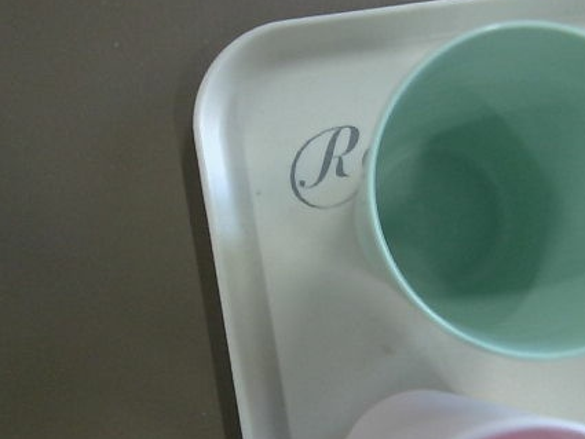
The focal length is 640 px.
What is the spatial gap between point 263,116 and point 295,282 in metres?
0.059

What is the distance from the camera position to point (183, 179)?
0.221 metres

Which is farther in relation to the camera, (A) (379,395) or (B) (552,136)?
(A) (379,395)

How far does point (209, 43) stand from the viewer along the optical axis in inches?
8.88

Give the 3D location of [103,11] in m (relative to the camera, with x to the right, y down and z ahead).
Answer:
(-0.065, -0.071, 0.224)

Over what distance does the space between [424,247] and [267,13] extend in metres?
0.099

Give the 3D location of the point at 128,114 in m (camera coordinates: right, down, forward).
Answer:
(-0.056, -0.036, 0.222)

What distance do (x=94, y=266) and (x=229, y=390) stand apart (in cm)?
6.1

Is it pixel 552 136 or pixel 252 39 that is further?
pixel 252 39

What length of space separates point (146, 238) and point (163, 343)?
36 mm

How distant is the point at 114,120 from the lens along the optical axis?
0.221 meters

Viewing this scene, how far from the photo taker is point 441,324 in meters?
0.137

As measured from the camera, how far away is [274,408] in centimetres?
21.5

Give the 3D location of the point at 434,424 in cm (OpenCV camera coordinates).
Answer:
(4.4, 6.4, 19.6)

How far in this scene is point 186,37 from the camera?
0.225 metres

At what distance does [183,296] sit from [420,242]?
83mm

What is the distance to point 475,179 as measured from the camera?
22.2cm

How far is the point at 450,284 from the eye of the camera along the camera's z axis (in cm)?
21.9

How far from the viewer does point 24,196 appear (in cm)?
21.7

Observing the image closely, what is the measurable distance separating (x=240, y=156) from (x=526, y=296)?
104 mm

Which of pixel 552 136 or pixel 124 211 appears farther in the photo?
pixel 124 211
